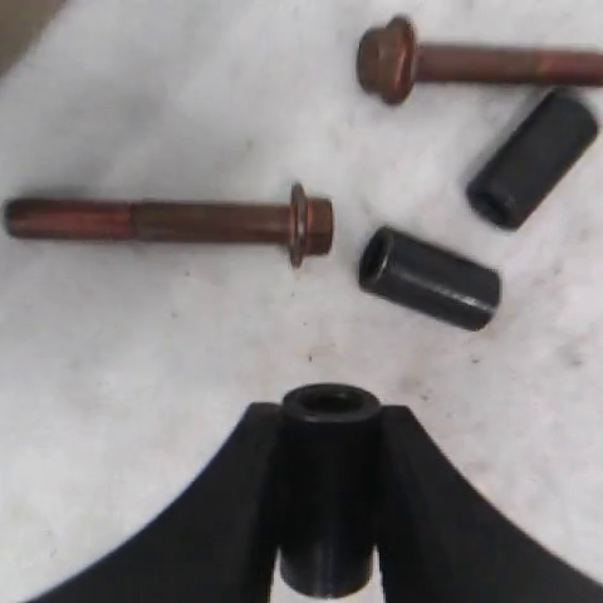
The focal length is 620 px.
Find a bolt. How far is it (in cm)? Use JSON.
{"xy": [303, 225], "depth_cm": 13.6}
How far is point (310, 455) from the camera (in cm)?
10.0
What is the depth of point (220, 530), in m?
0.074
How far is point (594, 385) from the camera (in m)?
0.171
